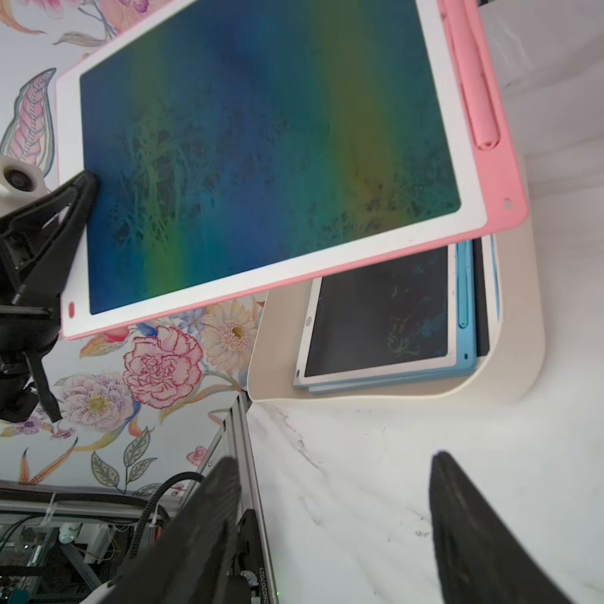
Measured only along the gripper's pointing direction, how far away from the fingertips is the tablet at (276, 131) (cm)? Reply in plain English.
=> Counting only the direction the gripper points, the tablet at (276, 131) is ahead of the jaw tips by 12.9 centimeters.
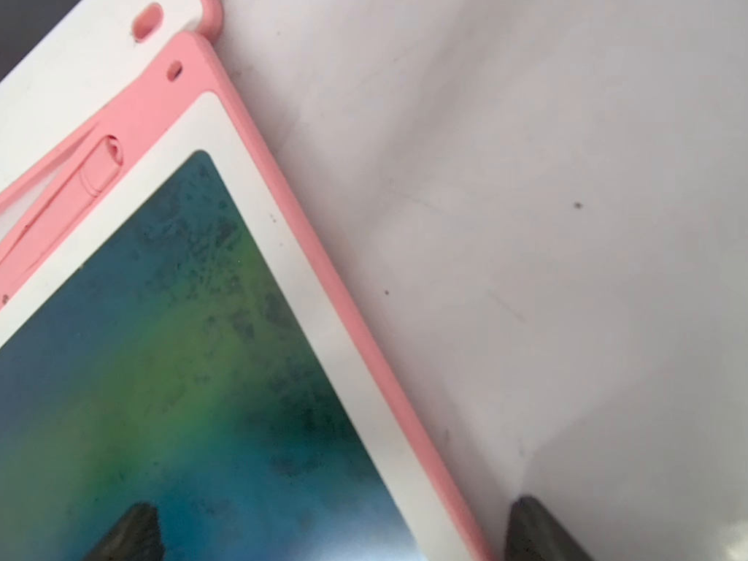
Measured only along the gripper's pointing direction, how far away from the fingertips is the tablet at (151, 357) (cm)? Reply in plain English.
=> Counting only the direction the gripper points, the tablet at (151, 357) is ahead of the jaw tips by 4.2 centimeters.
